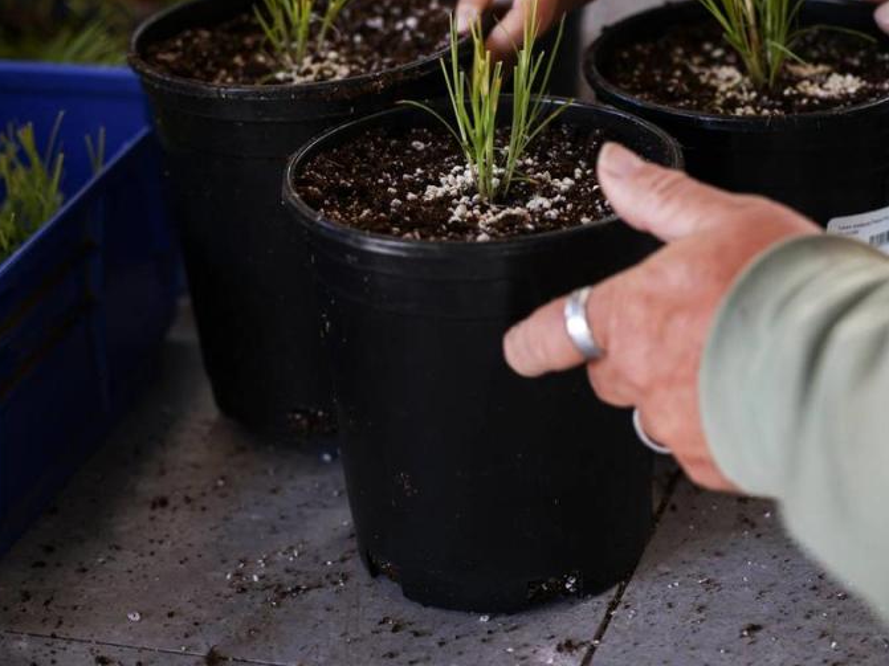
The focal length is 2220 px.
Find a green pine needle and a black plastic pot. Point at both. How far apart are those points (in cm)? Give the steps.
Green pine needle: at (486, 102), depth ≈ 86.6 cm
Black plastic pot: at (464, 411), depth ≈ 83.4 cm
Offset across the image ≈ 11.8 cm
Depth offset = 86.6 - 83.4 = 3.2 cm
Straight-line distance = √(offset across the image² + depth offset²) = √(11.8² + 3.2²) = 12.2 cm
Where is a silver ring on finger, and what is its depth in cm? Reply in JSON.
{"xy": [580, 325], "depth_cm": 74.2}
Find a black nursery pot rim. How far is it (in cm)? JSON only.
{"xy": [444, 248], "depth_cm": 79.5}
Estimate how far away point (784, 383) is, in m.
0.661
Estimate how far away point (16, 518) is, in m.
0.945
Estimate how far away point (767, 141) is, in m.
0.908
